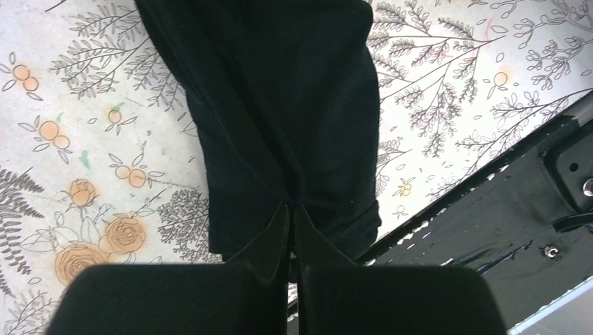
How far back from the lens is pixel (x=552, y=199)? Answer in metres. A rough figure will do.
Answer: 0.22 metres
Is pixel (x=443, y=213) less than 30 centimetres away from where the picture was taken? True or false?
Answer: true
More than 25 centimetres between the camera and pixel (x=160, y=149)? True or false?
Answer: false
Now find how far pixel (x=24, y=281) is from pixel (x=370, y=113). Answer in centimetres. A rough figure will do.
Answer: 27 centimetres
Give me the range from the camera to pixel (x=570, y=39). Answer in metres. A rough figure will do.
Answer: 0.19 metres
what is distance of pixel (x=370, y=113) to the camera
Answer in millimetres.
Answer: 196 millimetres
